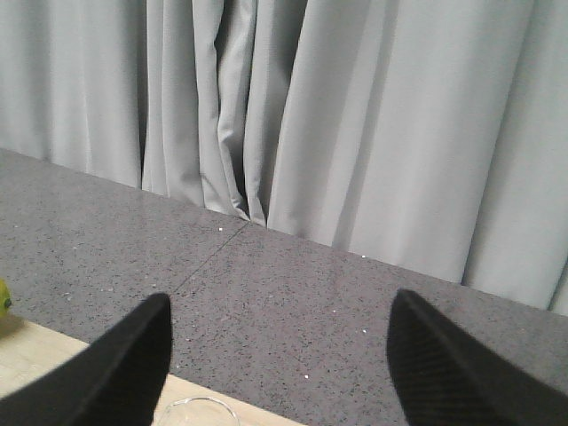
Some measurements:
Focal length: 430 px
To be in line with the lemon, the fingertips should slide 9 inches left.
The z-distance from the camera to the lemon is 14 inches.
